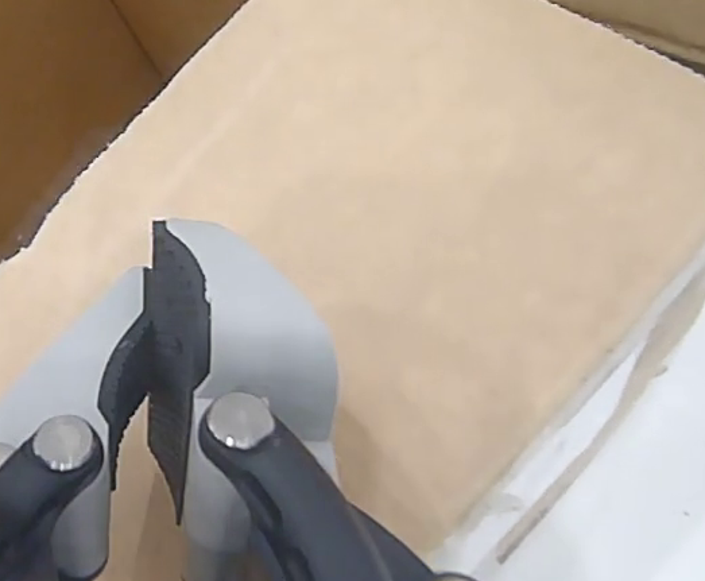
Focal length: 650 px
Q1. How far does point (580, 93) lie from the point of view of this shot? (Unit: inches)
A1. About 6.5 in.

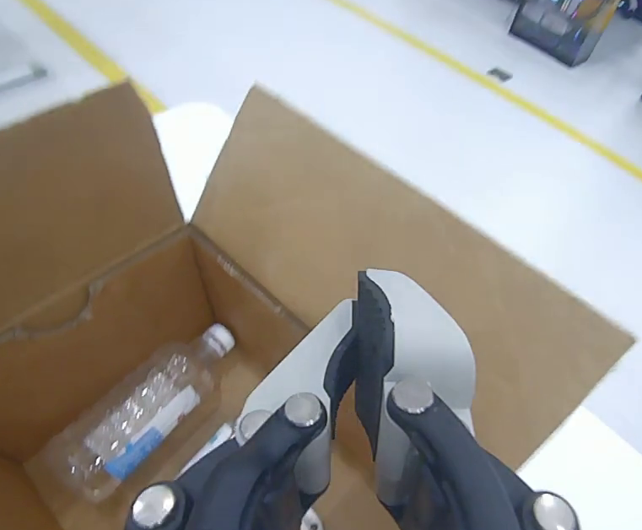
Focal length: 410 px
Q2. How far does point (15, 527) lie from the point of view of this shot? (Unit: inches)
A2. About 10.7 in.

